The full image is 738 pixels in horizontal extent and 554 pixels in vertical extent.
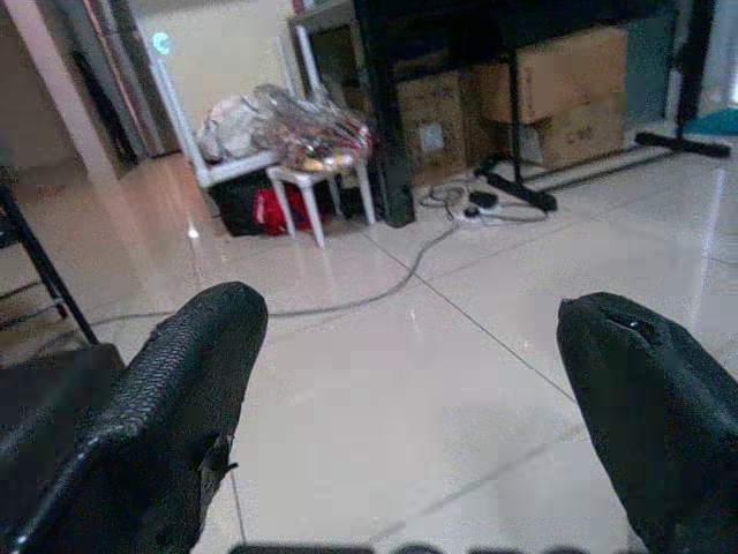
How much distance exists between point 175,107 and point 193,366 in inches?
62.88

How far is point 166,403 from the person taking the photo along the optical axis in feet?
0.20

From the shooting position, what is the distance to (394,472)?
2.369ft

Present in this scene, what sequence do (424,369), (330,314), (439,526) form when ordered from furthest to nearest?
(330,314)
(424,369)
(439,526)

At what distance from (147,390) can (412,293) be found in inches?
42.68

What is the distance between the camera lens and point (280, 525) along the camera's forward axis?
2.237 ft

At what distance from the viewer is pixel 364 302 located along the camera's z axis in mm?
1142

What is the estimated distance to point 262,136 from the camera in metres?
1.55

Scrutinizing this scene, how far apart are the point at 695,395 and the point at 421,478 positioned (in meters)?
0.70

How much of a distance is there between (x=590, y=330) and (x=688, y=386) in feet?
0.07

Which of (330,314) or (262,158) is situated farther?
(262,158)

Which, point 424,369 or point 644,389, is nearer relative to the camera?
point 644,389

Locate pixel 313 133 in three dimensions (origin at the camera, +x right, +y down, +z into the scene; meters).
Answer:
(-0.173, -0.398, 1.321)

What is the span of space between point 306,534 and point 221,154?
4.262ft

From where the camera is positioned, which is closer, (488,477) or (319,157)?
(488,477)

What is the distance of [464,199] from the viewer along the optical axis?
158.7 centimetres

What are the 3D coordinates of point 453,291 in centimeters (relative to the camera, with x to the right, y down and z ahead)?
(18.5, 3.8, 110.9)

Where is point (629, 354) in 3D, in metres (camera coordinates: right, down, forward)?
(0.041, 0.013, 0.075)

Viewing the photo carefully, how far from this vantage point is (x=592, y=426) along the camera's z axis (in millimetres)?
92

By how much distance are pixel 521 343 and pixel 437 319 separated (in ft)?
0.63

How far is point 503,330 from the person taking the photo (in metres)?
0.95

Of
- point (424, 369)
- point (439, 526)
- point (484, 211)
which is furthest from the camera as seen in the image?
point (484, 211)

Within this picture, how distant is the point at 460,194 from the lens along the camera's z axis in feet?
5.37
